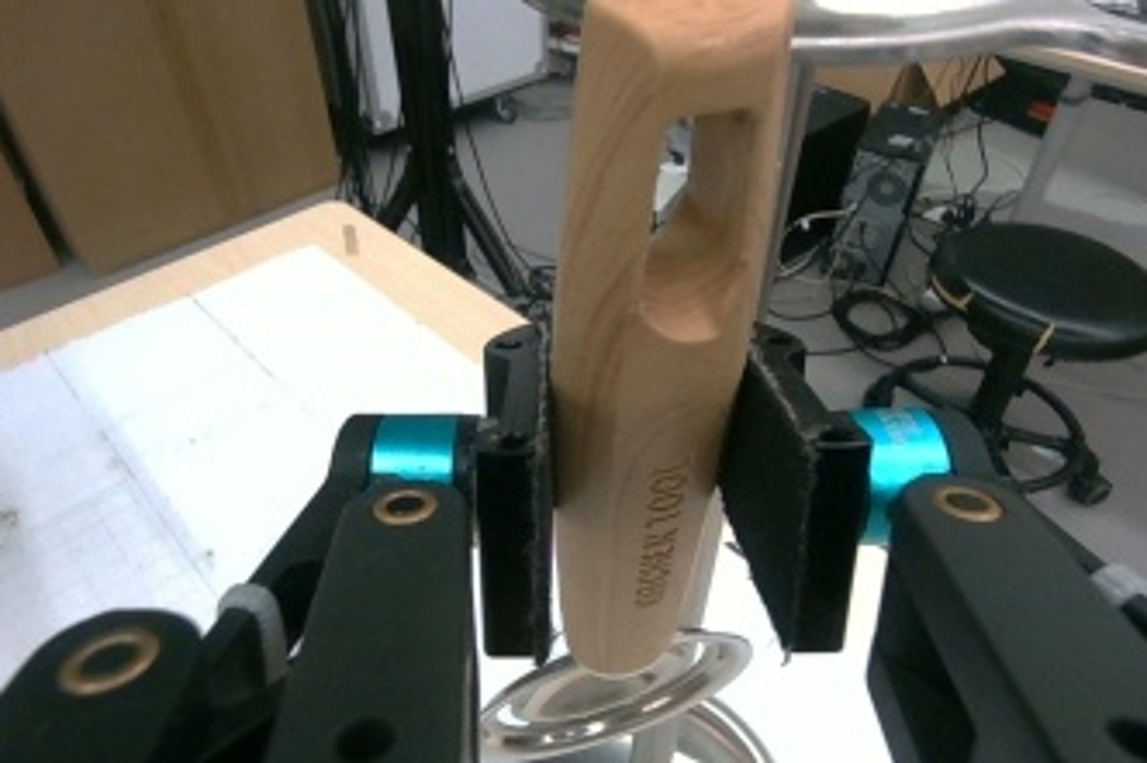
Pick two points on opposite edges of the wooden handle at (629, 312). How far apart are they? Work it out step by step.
True size ≈ 2.2 cm
Endpoints: (558, 306), (751, 325)
Apparent size = √((751 - 558)² + (325 - 306)²) = 194 px
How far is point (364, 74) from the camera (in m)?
2.138
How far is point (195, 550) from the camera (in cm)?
49.4
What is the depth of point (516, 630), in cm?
8.4
